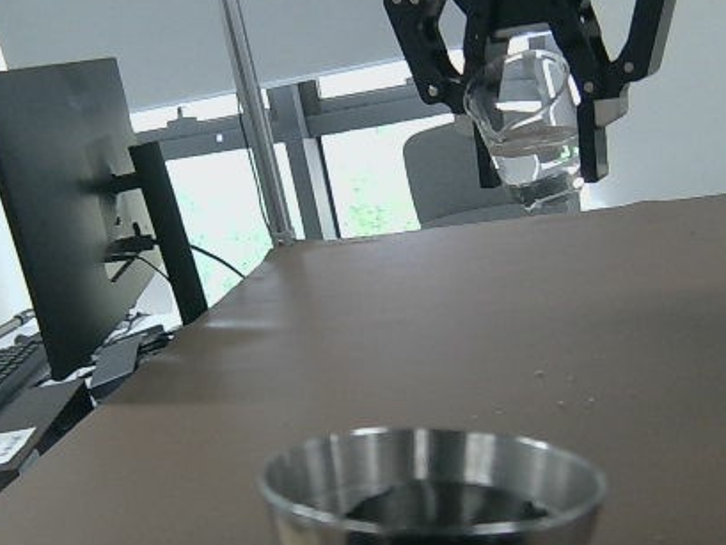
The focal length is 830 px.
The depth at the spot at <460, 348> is 83cm.
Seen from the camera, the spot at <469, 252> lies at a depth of 116cm.
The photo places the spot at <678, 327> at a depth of 78cm.
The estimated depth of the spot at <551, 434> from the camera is 64cm.
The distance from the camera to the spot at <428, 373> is 79cm.
